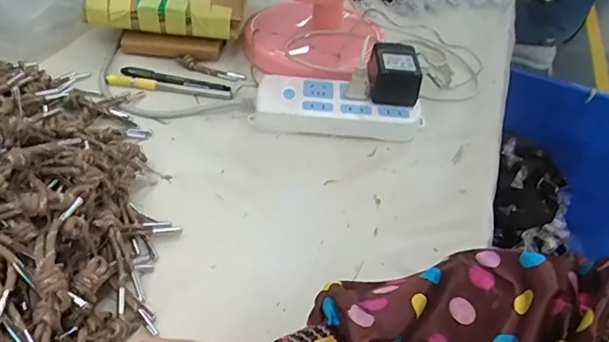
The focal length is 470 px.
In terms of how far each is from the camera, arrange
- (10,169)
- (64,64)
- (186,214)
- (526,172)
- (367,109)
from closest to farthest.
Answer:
(10,169), (186,214), (367,109), (64,64), (526,172)

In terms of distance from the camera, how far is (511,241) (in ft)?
3.653

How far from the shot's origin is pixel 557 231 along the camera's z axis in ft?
3.631

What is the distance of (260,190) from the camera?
1.525ft

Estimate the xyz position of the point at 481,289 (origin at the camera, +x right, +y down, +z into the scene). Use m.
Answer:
(0.117, 0.079, 0.313)

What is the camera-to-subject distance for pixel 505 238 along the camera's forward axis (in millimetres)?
1105

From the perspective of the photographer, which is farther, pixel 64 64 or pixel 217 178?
pixel 64 64

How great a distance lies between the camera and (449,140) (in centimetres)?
52.8

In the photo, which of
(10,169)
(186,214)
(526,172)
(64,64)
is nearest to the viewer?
(10,169)

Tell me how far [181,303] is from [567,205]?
117.9cm

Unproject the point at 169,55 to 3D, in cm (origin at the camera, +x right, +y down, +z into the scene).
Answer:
(-17.3, -14.8, 60.4)

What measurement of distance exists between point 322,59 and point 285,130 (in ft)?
0.410

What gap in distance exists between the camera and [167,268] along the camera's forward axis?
1.291 ft

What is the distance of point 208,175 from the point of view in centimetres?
47.3

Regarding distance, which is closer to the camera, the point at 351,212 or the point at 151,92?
the point at 351,212

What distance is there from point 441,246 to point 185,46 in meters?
0.394

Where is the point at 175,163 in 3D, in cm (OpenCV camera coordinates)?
(-13.0, -0.7, 47.8)

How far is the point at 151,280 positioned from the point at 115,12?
35.4cm

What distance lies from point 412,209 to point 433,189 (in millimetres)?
44

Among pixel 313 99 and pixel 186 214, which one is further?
pixel 313 99

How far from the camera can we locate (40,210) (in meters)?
0.330

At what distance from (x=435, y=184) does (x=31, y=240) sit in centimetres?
36.2

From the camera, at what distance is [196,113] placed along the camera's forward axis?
54.0 centimetres
